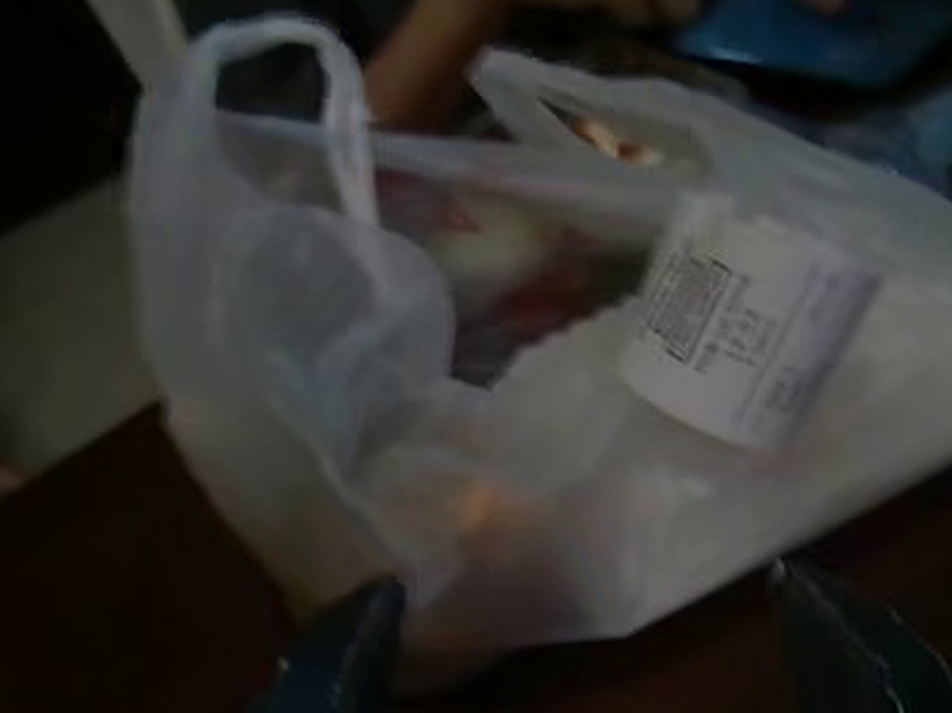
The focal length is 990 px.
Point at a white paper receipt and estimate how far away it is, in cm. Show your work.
Location: (730, 339)
Edge pixels: (688, 427), (788, 227)
Span in pixels = sqrt((788 - 688)^2 + (427 - 227)^2) = 224 px
Real span ≈ 5.6 cm
Depth = focal length * real span / span in pixels = 990 * 5.6 / 224 = 24.8 cm
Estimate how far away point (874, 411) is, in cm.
28.3
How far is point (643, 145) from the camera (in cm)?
31.2
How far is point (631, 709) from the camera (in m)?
0.296
